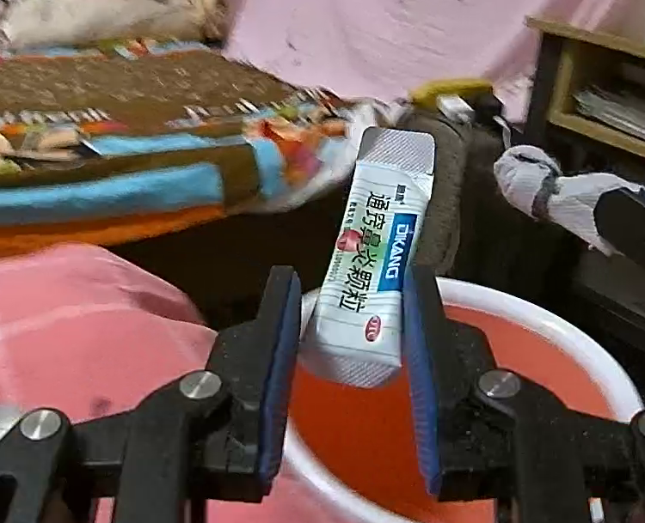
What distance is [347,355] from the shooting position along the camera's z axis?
0.116 m

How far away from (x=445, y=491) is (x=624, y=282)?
1144 millimetres

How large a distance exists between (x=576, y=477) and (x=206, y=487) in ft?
0.171

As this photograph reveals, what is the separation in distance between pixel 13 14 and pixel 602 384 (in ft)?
6.815

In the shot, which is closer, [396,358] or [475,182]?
[396,358]

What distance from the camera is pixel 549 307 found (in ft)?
3.623

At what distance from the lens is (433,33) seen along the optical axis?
1248 millimetres

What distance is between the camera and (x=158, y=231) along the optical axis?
718 millimetres

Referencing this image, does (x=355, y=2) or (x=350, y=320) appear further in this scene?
(x=355, y=2)

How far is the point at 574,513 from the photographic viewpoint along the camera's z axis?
2.21 inches

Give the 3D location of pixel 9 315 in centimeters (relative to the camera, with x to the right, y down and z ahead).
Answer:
(-17.8, 3.9, 26.5)

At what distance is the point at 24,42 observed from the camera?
1.561 m

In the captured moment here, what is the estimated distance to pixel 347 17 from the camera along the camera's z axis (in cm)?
144.4

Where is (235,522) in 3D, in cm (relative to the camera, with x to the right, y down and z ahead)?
(-3.6, 10.9, 19.8)

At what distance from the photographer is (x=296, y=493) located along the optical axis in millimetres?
225

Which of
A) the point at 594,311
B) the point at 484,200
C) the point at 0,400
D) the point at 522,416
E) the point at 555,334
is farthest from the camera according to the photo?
the point at 594,311

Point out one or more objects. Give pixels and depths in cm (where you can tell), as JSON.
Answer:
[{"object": "bed", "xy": [30, 123]}, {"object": "white medicine sachet", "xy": [378, 260], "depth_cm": 12.9}, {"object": "wrapper", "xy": [537, 183], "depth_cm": 17.6}]

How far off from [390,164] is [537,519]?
0.112 m
